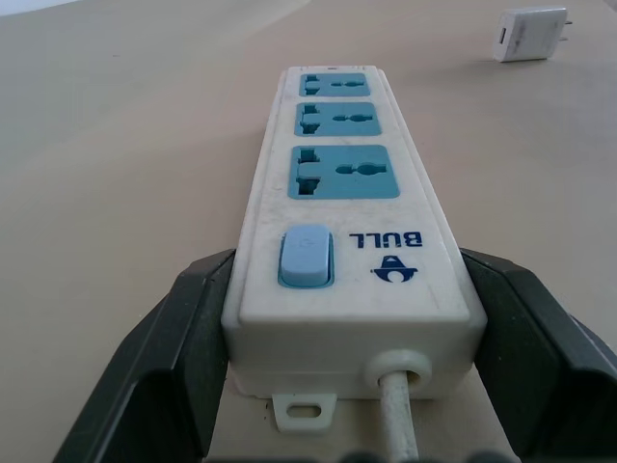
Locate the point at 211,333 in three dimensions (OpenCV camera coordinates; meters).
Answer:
(-0.019, 0.020, 0.074)

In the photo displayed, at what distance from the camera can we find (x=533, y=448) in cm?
6.7

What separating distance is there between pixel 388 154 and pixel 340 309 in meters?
0.068

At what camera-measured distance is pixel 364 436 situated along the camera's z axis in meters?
0.095

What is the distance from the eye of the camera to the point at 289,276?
84 mm

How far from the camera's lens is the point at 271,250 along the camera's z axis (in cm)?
9.3

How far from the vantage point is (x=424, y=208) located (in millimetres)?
105

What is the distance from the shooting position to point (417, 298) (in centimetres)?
8.1

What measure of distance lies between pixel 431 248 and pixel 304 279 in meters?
0.033

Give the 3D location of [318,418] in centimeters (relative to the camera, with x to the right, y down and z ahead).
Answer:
(0.3, 4.6, 9.3)

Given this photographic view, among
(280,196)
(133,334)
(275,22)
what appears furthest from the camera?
(275,22)

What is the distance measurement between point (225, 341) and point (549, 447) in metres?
0.064

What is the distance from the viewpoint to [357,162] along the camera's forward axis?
0.124m

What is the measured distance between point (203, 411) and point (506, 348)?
5.8cm

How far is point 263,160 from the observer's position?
0.425 feet

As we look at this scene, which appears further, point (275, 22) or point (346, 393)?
point (275, 22)

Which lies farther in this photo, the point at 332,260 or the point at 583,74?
the point at 583,74

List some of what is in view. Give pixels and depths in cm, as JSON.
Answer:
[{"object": "white charger", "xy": [532, 36], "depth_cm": 29.7}]
